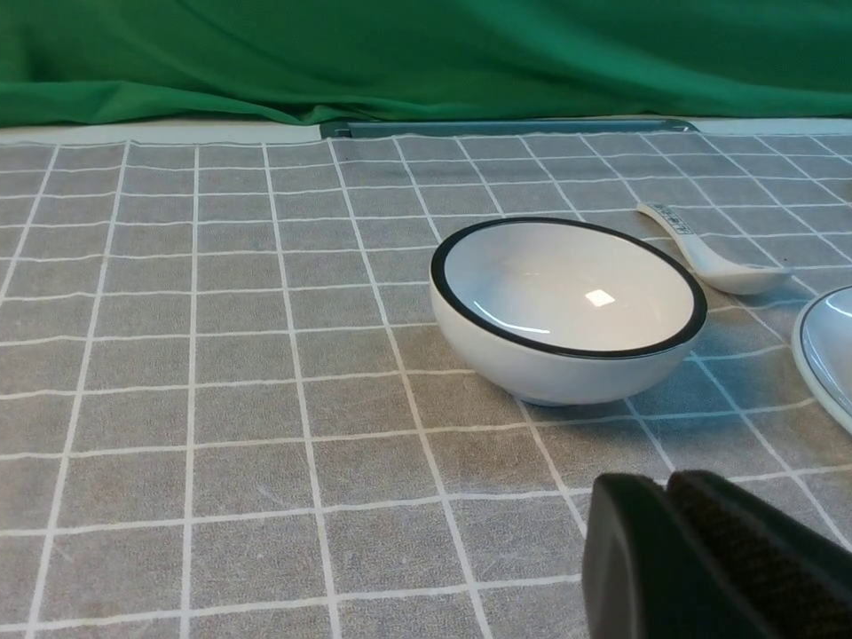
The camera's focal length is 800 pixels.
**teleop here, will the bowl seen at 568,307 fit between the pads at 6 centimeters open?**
No

